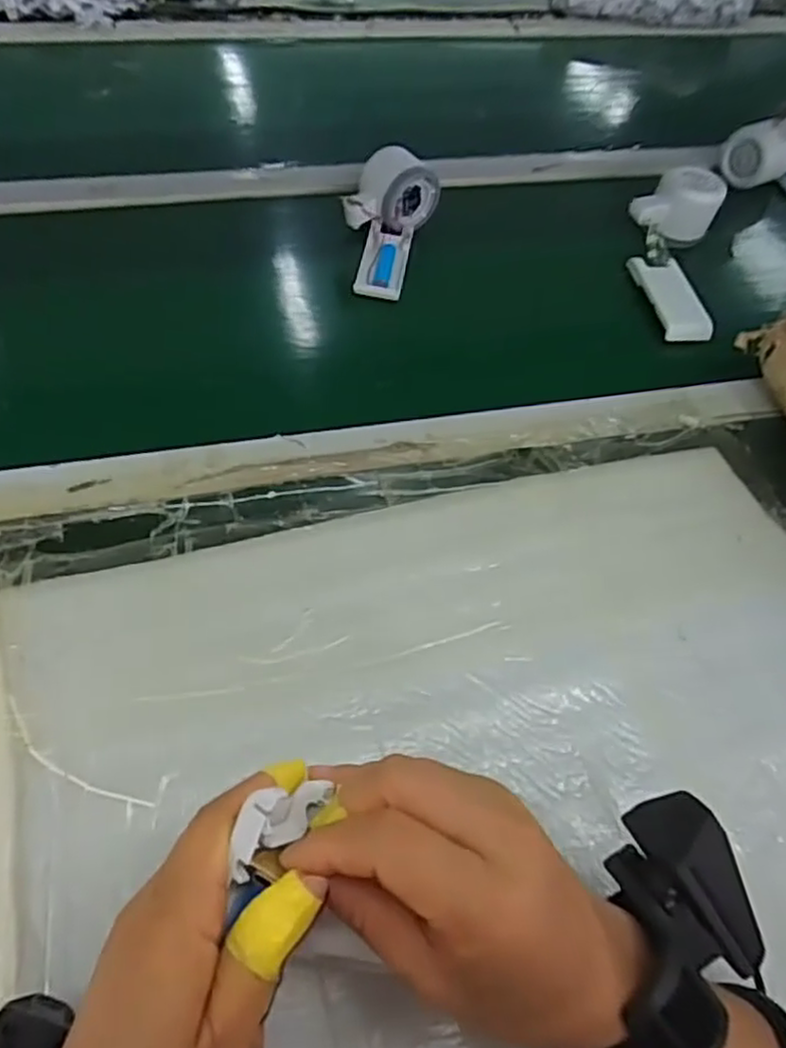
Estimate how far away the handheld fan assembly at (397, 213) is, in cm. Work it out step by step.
Opposite edges: (410, 151), (353, 291)
True size ≈ 13.4 cm
Apparent size = √((410 − 353)² + (291 − 151)²) = 151 px
Focal length ≈ 680 px
Distance = focal length × true size / apparent size = 680 × 13.4 / 151 = 60.3 cm
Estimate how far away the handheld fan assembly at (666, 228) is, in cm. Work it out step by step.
Opposite edges: (684, 166), (668, 342)
True size ≈ 15.4 cm
Apparent size = √((684 − 668)² + (342 − 166)²) = 177 px
Distance = focal length × true size / apparent size = 680 × 15.4 / 177 = 59.2 cm
